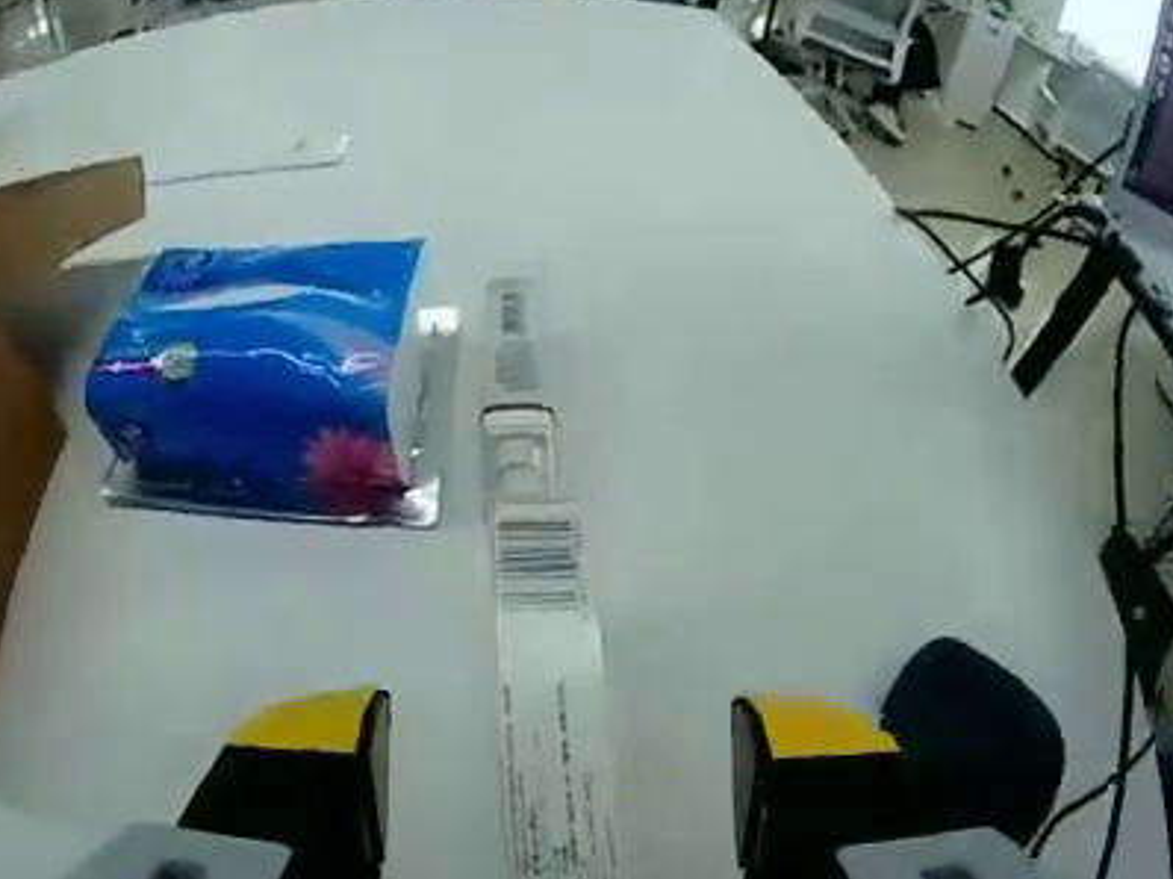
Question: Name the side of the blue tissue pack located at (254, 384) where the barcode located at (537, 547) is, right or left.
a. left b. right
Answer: b. right

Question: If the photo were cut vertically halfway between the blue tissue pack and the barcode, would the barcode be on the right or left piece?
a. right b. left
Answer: a. right

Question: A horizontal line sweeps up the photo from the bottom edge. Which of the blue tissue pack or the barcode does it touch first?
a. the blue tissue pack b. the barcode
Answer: b. the barcode

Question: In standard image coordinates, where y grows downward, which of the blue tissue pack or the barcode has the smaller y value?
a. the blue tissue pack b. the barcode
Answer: a. the blue tissue pack

